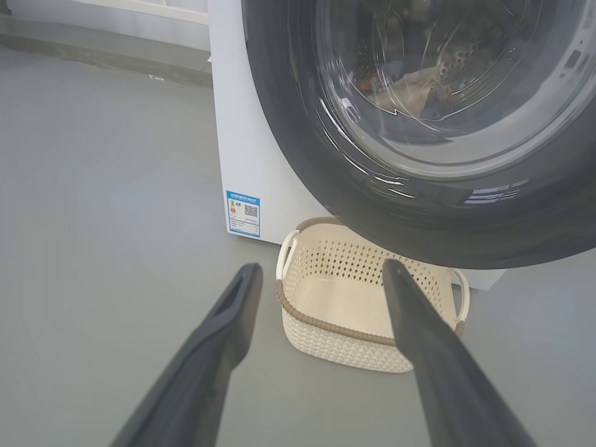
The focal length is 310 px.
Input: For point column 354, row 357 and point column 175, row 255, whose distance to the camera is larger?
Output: As for point column 354, row 357 and point column 175, row 255, the farther away is point column 175, row 255.
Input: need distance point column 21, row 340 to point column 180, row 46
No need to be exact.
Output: The estimated distance from point column 180, row 46 to point column 21, row 340 is 118 centimeters.
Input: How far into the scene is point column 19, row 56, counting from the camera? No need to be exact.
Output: In this image, the depth of point column 19, row 56 is roughly 129 centimeters.
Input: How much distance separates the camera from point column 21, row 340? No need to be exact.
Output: The camera sees point column 21, row 340 at a depth of 47 centimeters.
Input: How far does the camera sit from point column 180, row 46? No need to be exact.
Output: The camera is separated from point column 180, row 46 by 125 centimeters.
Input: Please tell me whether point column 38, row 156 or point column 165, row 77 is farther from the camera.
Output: Given point column 38, row 156 and point column 165, row 77, the farther one from the lens is point column 165, row 77.
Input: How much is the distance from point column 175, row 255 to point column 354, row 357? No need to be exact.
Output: The actual distance between point column 175, row 255 and point column 354, row 357 is close to 39 centimeters.
